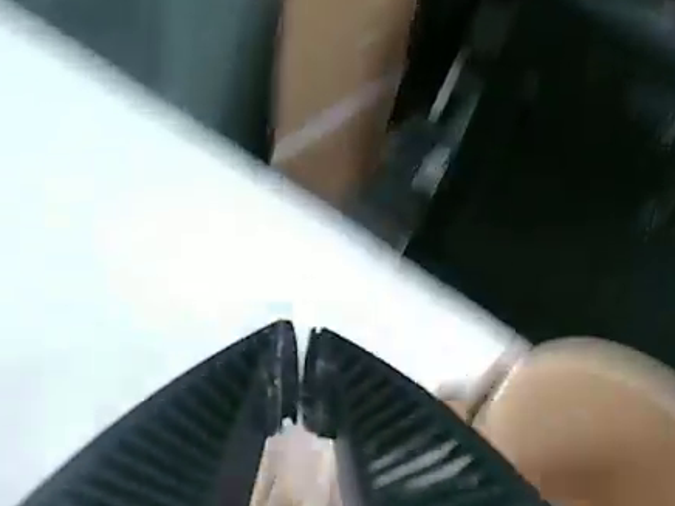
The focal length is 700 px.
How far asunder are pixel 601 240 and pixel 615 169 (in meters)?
0.087

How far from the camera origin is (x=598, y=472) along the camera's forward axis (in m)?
0.247

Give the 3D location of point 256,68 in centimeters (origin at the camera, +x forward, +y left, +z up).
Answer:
(117.2, 13.8, 31.3)

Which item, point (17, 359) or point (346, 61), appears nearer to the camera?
point (17, 359)

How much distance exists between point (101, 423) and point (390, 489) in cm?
29.4

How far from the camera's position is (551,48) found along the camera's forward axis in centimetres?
50.9

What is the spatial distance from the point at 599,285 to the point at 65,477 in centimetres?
63.8

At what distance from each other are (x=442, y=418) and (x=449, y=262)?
656 millimetres

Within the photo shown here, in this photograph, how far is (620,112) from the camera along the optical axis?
0.510 m

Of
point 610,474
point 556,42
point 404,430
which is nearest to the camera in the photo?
point 404,430

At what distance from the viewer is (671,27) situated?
442mm

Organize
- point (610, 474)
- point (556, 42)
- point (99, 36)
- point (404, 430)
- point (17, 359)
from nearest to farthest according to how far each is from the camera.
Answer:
point (404, 430) → point (610, 474) → point (17, 359) → point (556, 42) → point (99, 36)

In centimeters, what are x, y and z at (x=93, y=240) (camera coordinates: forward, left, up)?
(42.5, 14.9, 0.8)

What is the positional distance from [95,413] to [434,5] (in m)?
1.465

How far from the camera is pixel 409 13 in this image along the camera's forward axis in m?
1.391

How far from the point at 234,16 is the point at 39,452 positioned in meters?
0.872

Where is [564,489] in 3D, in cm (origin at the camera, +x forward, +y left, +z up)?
(25.4, -8.1, -8.4)

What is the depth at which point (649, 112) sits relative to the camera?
19.29 inches

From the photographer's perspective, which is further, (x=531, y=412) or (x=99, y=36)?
(x=99, y=36)

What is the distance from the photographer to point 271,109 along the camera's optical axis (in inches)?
47.00

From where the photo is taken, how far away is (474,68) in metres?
1.796

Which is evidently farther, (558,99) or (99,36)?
(99,36)

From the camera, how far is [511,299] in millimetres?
728
